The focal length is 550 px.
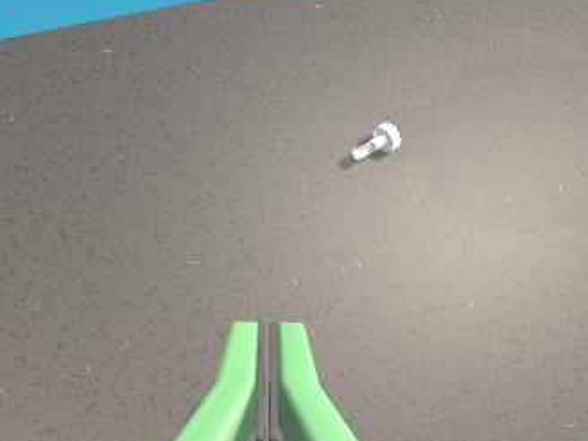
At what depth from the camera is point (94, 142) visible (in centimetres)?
34.9

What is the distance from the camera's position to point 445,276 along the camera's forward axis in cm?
36.2

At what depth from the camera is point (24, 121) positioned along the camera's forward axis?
0.34 meters

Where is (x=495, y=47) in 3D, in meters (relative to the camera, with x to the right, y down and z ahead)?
(0.164, -0.142, 0.464)

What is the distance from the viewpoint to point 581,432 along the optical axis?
338 mm

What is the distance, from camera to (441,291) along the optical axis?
357 mm

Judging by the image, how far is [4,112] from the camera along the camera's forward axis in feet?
1.13

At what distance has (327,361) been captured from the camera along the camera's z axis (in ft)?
1.06

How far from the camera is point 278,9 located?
0.43 m
